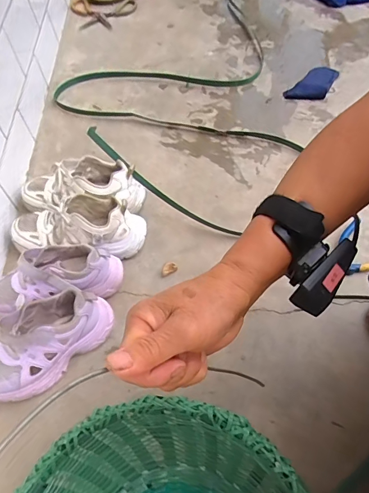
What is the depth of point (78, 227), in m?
0.642
